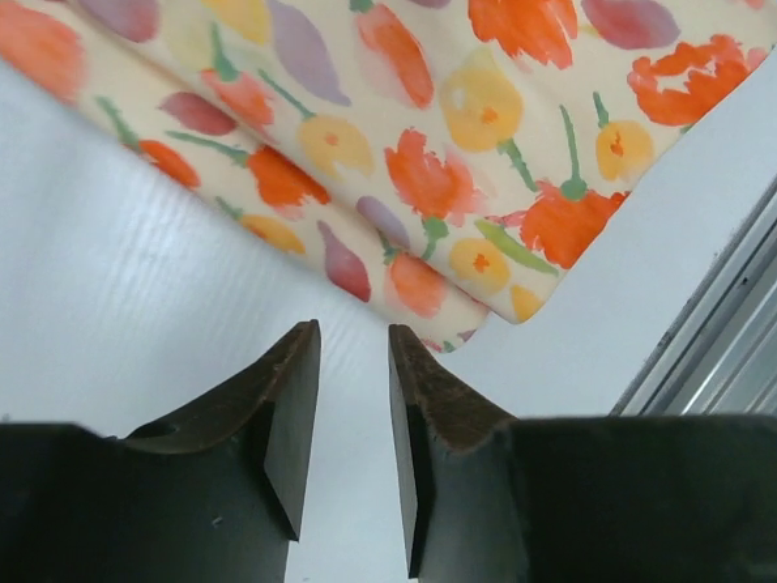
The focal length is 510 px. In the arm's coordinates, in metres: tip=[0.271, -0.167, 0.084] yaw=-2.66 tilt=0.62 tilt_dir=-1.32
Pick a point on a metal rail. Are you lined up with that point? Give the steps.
Metal rail: pixel (734, 335)
Going straight down, the gripper lands at: (334, 276)
Offset right in the image ≈ 0.221 m
Offset up in the image ≈ -0.054 m
Image right, in the arm's axes = (cos(yaw), sin(yaw)) = (cos(-2.66), sin(-2.66)) = (-0.886, -0.463)
Image up, in the arm's axes = (-sin(yaw), cos(yaw)) = (0.463, -0.886)
Move = offset right * image right + offset up * image up = 0.221 * (-0.886, -0.463) + (-0.054) * (0.463, -0.886) = (-0.221, -0.054) m
New position = tip + move = (0.271, -0.167) + (-0.221, -0.054) = (0.050, -0.221) m
Distance to move = sqrt((-0.221)^2 + (-0.054)^2) = 0.228 m
Lined up (within 0.02 m)? 0.228 >= 0.02, so no
